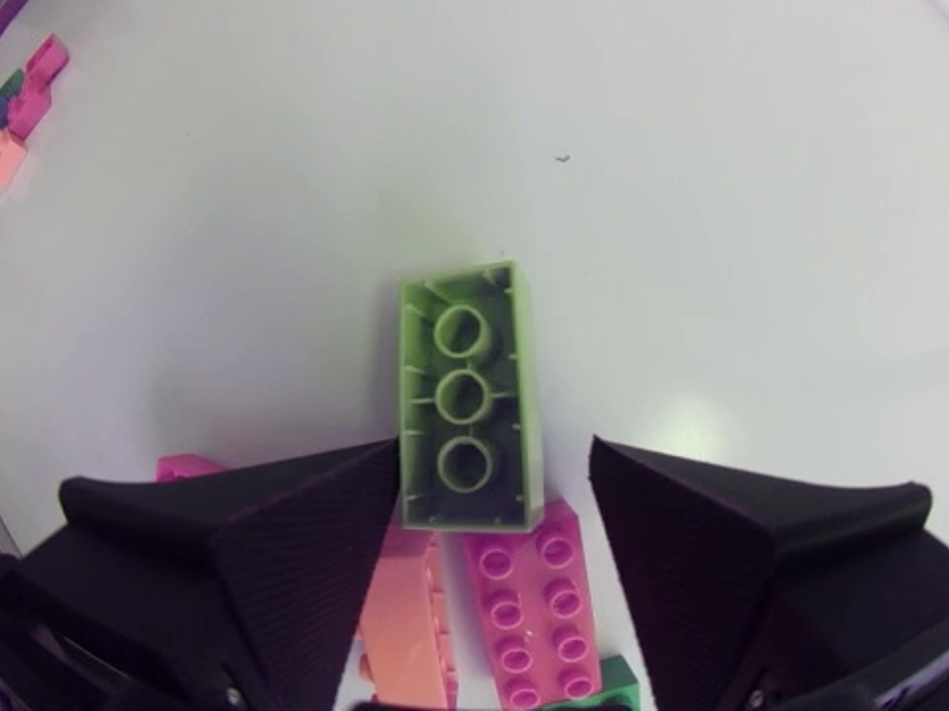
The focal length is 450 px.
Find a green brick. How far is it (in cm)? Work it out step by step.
Position in the image: (465, 397)
Endpoints: (466, 272), (472, 532)
Span in the image = √((472 - 466)² + (532 - 272)²) = 260 px
Physical span ≈ 6.5 cm
Distance from the camera = focal length × physical span / span in the image = 450 × 6.5 / 260 = 11.2 cm
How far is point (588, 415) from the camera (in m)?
0.13
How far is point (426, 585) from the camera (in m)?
0.10
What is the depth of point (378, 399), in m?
0.13
